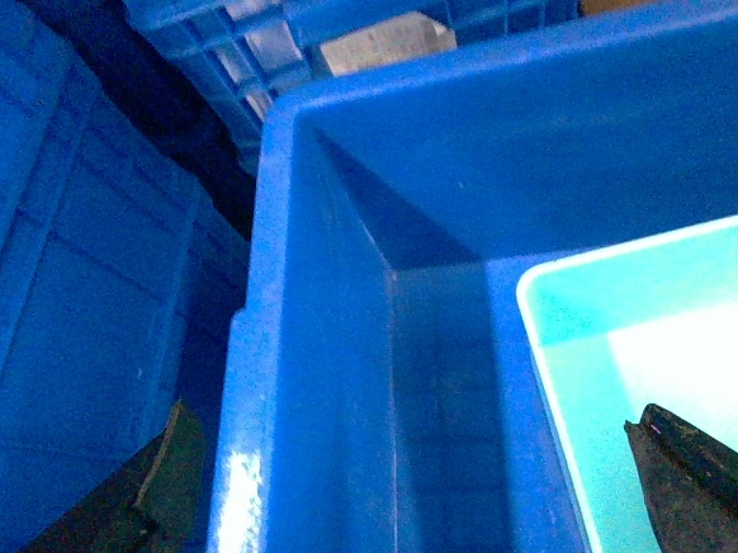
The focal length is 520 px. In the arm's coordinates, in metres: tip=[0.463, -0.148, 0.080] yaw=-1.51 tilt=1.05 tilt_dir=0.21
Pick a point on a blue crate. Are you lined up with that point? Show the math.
Blue crate: pixel (245, 51)
Going straight down, the gripper lands at: (497, 537)
Error right in the picture ≈ -0.129 m
Error up in the picture ≈ 0.317 m
Picture right, in the arm's axes = (cos(yaw), sin(yaw)) = (cos(-1.51), sin(-1.51)) = (0.061, -0.998)
Picture up, in the arm's axes = (-sin(yaw), cos(yaw)) = (0.998, 0.061)
Move = error right × picture right + error up × picture up = -0.129 × (0.061, -0.998) + 0.317 × (0.998, 0.061) = (0.308, 0.148) m
Target = tip + move = (0.463, -0.148) + (0.308, 0.148) = (0.771, 0.000) m
Length of the move = √(0.308² + 0.148²) = 0.342 m
Lined up (within 0.02 m)? 0.342 ≥ 0.02, so no
